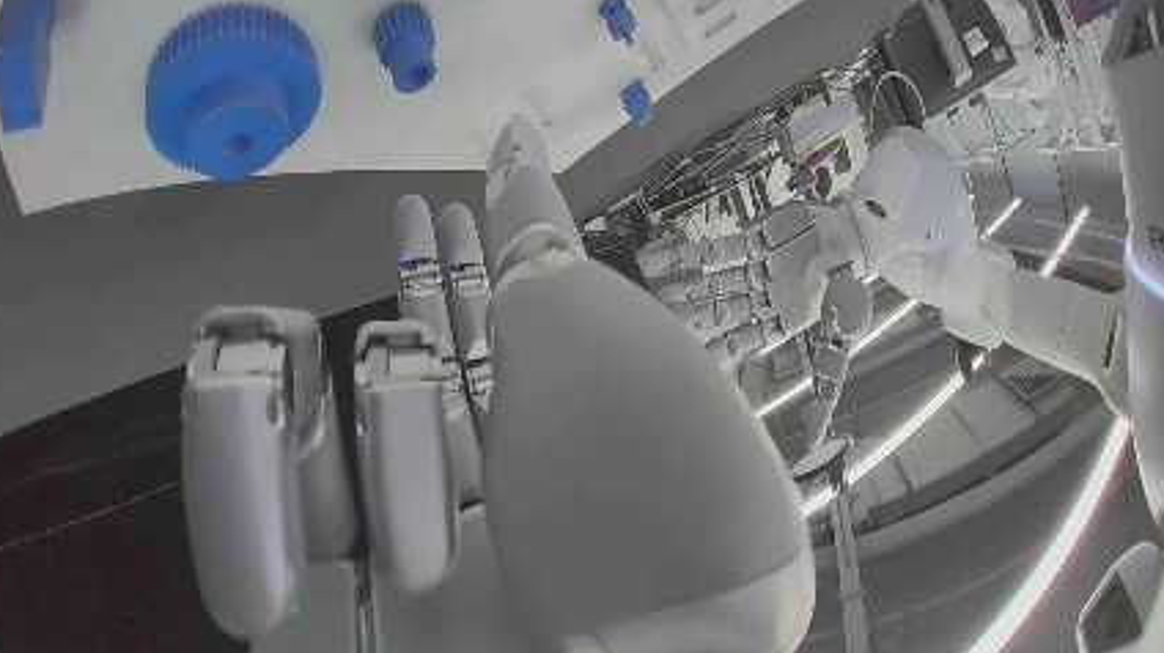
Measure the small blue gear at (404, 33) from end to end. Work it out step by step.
True size ≈ 2.7 cm
Edge pixels: (404, 1), (404, 91)
Size in pixels = 91 - 1 = 90 px
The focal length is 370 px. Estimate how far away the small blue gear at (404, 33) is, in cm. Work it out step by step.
Distance from the camera = focal length × true size / size in pixels = 370 × 2.7 / 90 = 11.1 cm
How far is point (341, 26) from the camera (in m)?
0.102
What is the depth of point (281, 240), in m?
0.203
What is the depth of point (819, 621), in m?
2.115
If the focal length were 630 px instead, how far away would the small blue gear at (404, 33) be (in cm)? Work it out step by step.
Distance from the camera = focal length × true size / size in pixels = 630 × 2.7 / 90 = 18.9 cm
